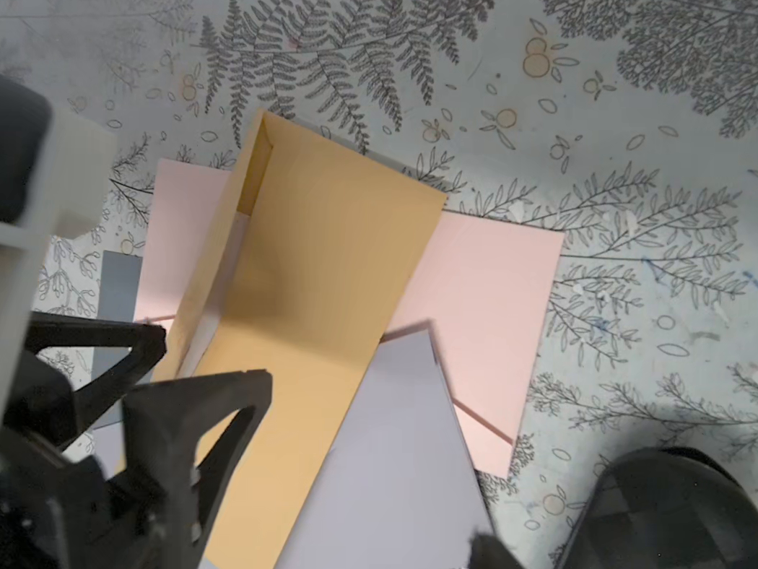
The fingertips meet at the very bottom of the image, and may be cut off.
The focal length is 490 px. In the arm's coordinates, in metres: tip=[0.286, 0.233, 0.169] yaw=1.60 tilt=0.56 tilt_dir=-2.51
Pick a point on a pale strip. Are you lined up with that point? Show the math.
Pale strip: pixel (211, 313)
Where the gripper would land: (419, 397)
Error right in the image ≈ -0.111 m
Error up in the image ≈ 0.035 m
Image right, in the arm's axes = (cos(yaw), sin(yaw)) = (cos(1.60), sin(1.60)) = (-0.029, 1.000)
Image up, in the arm's axes = (-sin(yaw), cos(yaw)) = (-1.000, -0.029)
Move = error right * image right + error up * image up = -0.111 * (-0.029, 1.000) + 0.035 * (-1.000, -0.029) = (-0.032, -0.112) m
Goal = tip + move = (0.286, 0.233) + (-0.032, -0.112) = (0.254, 0.121) m
Distance to move = sqrt((-0.032)^2 + (-0.112)^2) = 0.116 m
Lined up (within 0.02 m)? 0.116 >= 0.02, so no
